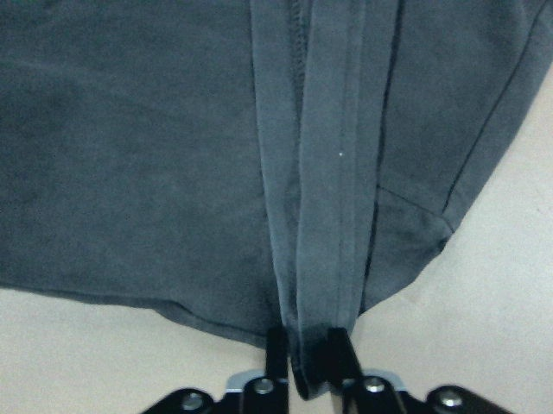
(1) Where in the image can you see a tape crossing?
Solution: I can't spot any tape crossing.
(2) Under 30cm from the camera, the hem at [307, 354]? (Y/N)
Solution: Y
